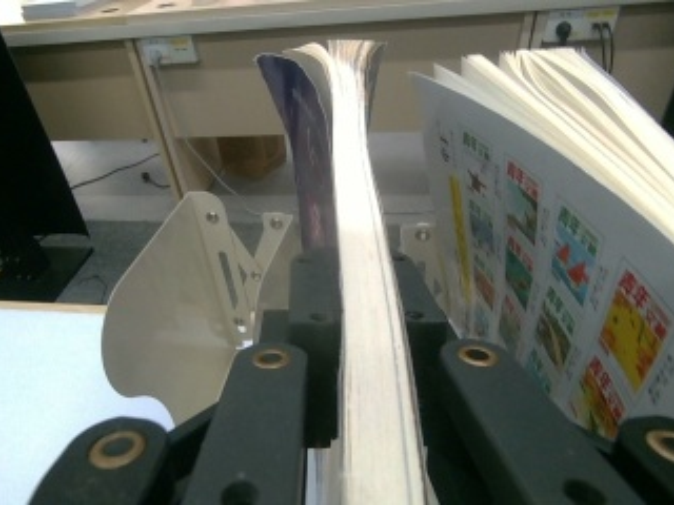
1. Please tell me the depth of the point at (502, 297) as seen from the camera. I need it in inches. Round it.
9 in.
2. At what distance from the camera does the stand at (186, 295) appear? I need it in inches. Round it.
13 in.
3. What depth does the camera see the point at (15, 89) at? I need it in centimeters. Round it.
115 cm.
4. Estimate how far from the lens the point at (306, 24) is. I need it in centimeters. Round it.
131 cm.
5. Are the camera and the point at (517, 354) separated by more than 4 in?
Yep.
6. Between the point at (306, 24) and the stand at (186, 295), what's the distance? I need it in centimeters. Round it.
120 cm.
